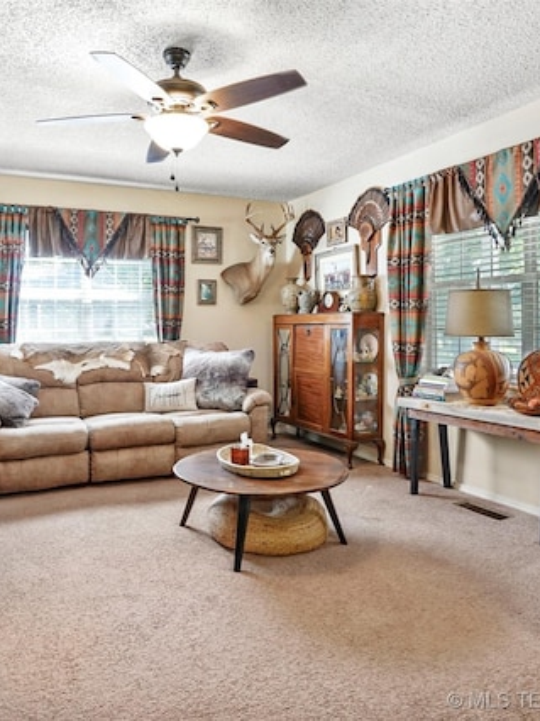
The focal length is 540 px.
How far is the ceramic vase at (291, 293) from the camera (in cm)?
555.5
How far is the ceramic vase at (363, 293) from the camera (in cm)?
455.5
